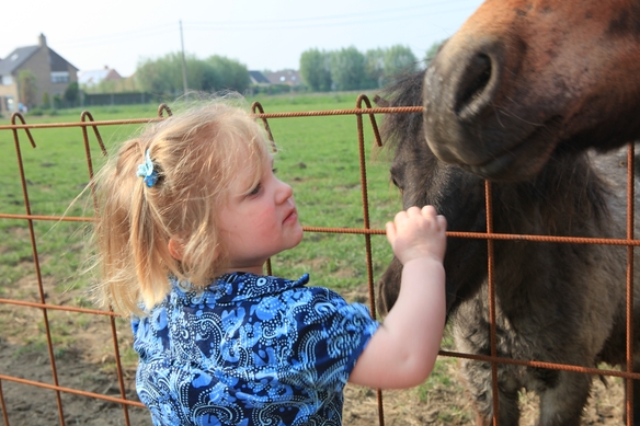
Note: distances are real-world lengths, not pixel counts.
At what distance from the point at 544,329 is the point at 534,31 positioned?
68.6 inches

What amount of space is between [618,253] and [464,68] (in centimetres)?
206

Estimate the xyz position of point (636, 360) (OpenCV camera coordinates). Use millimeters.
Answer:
(1759, 823, 3376)

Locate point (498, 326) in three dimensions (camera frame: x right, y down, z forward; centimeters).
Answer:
(82, 53, 279)

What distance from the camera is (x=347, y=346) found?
134 centimetres

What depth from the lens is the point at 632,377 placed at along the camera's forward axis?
1.67 metres

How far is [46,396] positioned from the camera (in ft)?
12.9

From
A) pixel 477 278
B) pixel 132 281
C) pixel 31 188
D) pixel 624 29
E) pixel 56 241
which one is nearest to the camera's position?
pixel 624 29

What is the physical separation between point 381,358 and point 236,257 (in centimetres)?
44

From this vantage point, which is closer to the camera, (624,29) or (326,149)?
(624,29)

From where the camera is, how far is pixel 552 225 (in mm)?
2597

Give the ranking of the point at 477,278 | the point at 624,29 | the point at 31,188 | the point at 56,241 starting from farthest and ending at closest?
1. the point at 31,188
2. the point at 56,241
3. the point at 477,278
4. the point at 624,29

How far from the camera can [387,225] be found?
158 cm

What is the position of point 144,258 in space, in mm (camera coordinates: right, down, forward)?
(-441, 115, 1516)

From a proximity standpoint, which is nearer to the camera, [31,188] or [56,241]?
[56,241]

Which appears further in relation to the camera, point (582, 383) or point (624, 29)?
point (582, 383)

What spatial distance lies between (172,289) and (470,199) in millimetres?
1218

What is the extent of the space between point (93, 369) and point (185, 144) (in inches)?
130

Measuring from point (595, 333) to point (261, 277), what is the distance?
6.35ft

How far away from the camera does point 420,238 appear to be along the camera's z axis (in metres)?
1.50

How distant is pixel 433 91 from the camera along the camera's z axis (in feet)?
4.41

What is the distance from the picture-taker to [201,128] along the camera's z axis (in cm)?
149

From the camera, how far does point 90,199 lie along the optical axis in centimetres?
228
